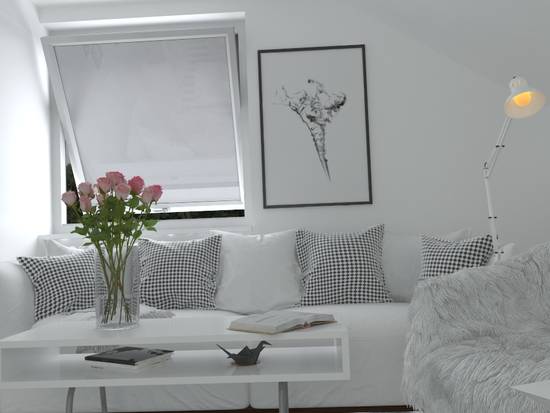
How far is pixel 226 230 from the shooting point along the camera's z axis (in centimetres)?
353

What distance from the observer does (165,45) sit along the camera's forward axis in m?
3.64

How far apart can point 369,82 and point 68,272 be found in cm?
223

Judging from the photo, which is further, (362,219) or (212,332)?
(362,219)

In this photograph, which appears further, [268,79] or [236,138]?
[236,138]

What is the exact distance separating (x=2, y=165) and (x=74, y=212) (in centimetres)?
514

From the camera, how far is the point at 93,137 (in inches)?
155

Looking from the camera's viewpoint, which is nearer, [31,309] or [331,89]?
[31,309]

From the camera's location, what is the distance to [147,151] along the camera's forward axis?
3.98 metres

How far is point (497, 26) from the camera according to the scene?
2.95 meters

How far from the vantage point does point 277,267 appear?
303cm

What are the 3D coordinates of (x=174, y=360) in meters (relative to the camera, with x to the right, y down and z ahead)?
(-0.38, 0.59, 2.06)

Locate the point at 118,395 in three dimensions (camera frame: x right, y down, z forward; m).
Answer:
(-0.73, 0.88, 2.50)

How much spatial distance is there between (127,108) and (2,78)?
0.84 meters

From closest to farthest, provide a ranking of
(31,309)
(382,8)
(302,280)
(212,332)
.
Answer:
1. (212,332)
2. (31,309)
3. (302,280)
4. (382,8)

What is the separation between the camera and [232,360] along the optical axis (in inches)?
80.0

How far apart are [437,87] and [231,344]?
2214 mm

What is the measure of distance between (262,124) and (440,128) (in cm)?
118

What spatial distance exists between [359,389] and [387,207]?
1.43 metres

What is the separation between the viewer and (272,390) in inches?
97.0

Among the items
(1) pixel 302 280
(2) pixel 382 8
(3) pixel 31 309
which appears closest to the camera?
(3) pixel 31 309

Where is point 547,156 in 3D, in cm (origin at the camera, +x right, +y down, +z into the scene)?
(178, -32, 352)

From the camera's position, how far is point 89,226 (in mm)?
2045
